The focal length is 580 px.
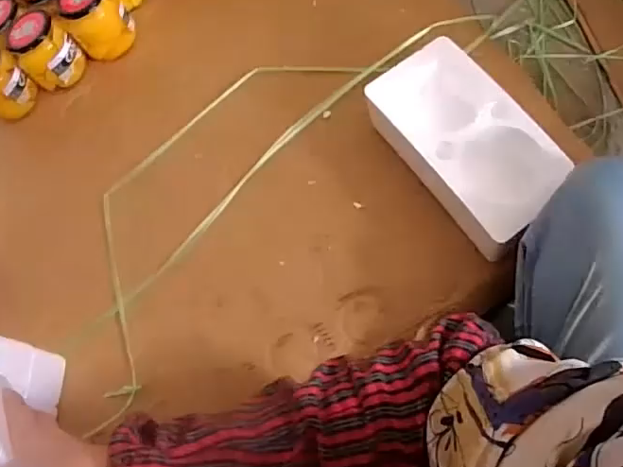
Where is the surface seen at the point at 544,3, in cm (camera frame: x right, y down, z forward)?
(44.3, -43.5, 97.1)

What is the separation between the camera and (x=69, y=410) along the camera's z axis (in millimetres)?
613

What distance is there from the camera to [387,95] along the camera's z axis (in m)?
0.61

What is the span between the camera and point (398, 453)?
1.079ft

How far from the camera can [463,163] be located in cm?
57.1

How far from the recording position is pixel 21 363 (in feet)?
1.77

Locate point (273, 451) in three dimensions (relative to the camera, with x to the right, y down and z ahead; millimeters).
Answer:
(-21, 126, 318)

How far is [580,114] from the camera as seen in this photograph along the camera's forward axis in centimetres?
89.3

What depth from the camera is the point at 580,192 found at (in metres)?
0.46

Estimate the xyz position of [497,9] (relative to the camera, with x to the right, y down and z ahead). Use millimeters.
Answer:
(352, -420, 991)

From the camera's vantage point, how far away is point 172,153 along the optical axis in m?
0.71

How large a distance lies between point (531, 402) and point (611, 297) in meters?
0.23

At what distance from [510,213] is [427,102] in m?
0.15

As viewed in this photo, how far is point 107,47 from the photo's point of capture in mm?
738
